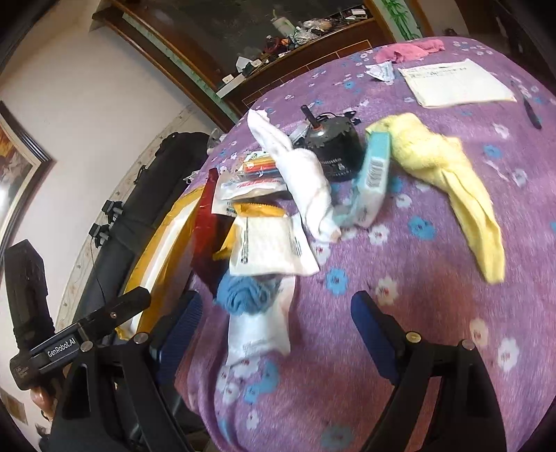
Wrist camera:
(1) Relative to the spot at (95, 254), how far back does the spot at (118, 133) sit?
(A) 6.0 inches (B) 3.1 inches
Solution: A
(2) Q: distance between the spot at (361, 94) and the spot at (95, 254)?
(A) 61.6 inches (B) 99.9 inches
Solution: A
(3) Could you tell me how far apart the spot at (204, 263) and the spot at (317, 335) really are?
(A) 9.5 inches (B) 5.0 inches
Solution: B
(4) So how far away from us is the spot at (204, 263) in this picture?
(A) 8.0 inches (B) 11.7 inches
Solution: A
